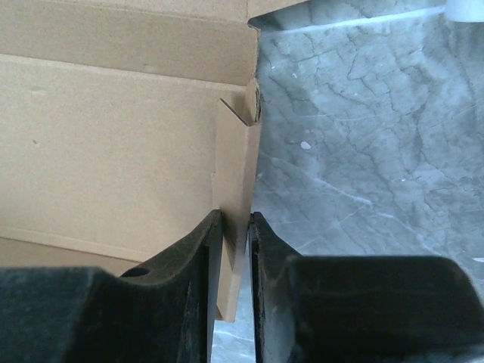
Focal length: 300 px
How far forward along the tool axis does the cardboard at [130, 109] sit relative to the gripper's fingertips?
3.1 centimeters

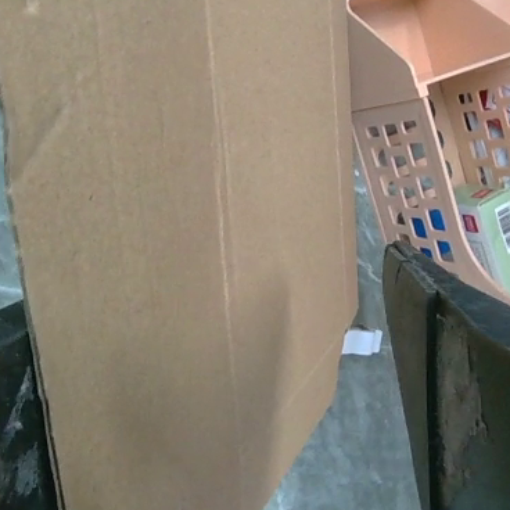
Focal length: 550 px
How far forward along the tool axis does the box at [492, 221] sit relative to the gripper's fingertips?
12.4 centimeters

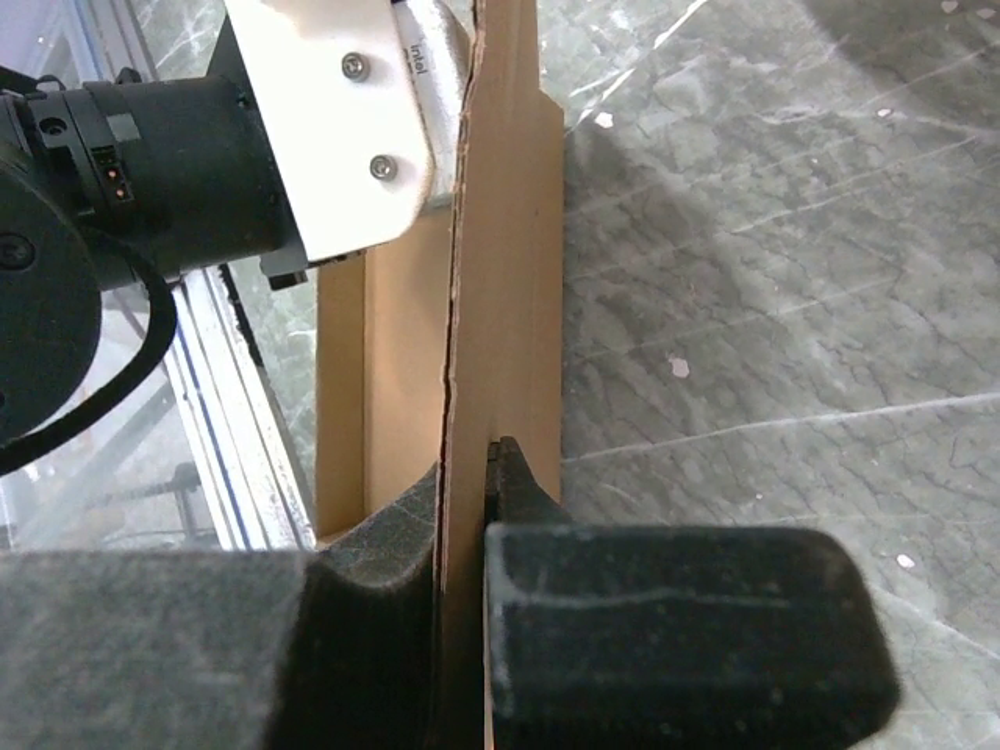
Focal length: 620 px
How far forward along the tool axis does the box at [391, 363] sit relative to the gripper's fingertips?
11.7 centimeters

